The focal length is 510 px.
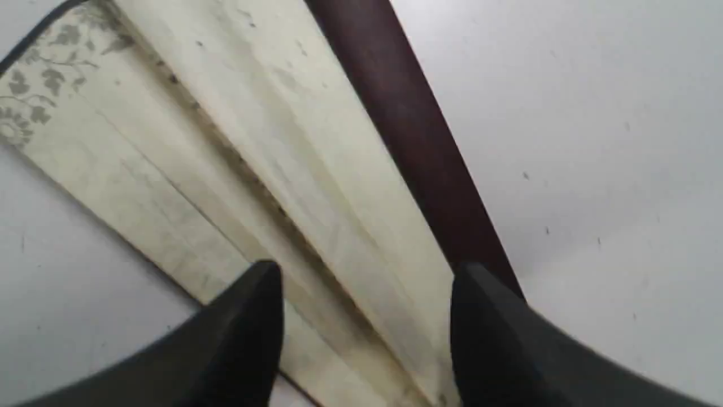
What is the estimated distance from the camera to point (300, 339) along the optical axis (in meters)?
0.18

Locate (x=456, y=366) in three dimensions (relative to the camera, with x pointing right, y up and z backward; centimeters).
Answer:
(1.9, -4.2, -11.3)

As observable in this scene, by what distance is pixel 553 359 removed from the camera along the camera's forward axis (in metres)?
0.07

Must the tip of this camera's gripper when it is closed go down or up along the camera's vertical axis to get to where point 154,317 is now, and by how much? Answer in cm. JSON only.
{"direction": "down", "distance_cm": 2.2}

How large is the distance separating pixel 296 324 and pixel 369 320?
0.03 metres

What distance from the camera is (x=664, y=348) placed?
6.89 inches

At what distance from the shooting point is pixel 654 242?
176 mm

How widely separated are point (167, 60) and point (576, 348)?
6.38 inches

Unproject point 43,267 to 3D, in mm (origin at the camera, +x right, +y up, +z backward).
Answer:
(-117, -34, -187)

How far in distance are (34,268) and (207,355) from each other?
14.9cm

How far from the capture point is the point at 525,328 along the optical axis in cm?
8.5

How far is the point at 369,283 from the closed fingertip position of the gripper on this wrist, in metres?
0.06

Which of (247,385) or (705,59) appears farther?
(705,59)

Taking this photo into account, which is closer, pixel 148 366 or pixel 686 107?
pixel 148 366

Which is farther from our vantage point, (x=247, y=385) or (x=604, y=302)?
(x=604, y=302)

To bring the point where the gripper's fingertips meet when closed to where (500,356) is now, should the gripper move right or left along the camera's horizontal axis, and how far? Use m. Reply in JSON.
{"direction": "right", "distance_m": 0.021}

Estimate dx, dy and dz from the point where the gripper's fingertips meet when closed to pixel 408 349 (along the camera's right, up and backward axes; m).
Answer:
(0.014, -0.030, -0.055)

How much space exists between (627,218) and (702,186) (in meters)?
0.03

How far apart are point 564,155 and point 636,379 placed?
0.386 feet

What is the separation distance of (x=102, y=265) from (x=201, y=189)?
0.149 feet

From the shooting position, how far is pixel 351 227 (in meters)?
0.18

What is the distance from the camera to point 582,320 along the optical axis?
0.18m

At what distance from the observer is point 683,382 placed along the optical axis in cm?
17.4

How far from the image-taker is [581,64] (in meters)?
0.18

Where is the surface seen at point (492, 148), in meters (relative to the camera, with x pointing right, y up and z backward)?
(0.043, 0.009, -0.179)
